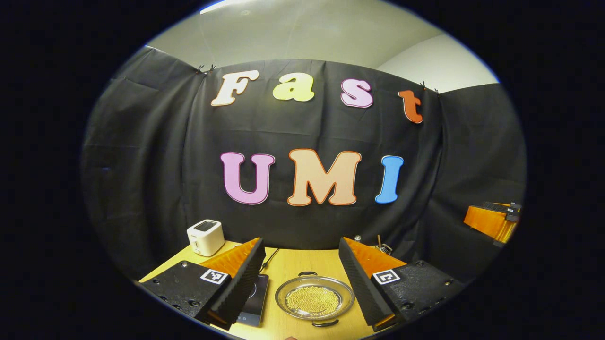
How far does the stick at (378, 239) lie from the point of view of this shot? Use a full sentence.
The camera sees the stick at (378, 239) at a depth of 663 mm.
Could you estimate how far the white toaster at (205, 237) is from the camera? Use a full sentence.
The white toaster at (205, 237) sits 551 mm from the camera.
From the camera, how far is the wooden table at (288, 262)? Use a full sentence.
The wooden table at (288, 262) sits 625 mm from the camera.
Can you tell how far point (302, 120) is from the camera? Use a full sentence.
Looking through the camera, point (302, 120) is about 691 mm away.
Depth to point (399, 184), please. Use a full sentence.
From the lens, point (399, 184) is about 696 mm away.
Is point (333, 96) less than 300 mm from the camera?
No.
